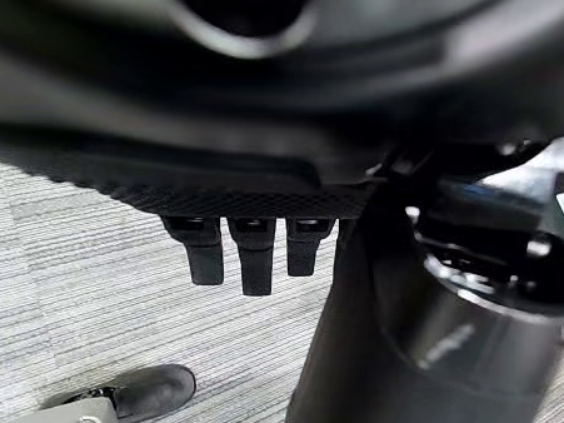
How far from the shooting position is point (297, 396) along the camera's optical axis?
0.10 m

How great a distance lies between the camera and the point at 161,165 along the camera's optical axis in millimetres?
67

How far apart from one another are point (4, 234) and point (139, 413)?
30.2 cm

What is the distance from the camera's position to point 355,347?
7.8 cm

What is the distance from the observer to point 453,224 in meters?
0.07

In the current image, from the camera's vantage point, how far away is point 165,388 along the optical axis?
507mm

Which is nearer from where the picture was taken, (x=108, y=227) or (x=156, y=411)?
(x=156, y=411)

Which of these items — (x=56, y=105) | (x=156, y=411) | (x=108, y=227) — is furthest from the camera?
(x=108, y=227)

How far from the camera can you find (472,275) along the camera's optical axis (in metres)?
0.07

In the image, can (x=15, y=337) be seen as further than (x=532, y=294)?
Yes

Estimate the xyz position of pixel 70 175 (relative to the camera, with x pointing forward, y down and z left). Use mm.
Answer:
(72, -6, 37)

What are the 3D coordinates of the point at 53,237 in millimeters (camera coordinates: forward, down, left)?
(556, 38, 317)

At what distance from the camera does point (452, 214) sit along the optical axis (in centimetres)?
7.2

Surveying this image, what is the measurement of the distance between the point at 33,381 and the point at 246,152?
0.60 m

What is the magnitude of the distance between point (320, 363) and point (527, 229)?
0.177ft

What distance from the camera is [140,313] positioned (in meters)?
0.56

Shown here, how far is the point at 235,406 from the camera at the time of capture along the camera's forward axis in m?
0.56

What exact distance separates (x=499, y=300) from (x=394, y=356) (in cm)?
2.2

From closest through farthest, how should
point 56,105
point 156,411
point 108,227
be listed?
1. point 56,105
2. point 156,411
3. point 108,227

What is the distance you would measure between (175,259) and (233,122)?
0.56m

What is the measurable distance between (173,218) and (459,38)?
9.4 centimetres

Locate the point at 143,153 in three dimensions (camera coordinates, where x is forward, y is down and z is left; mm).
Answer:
(64, -9, 22)

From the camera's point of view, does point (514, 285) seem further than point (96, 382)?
No
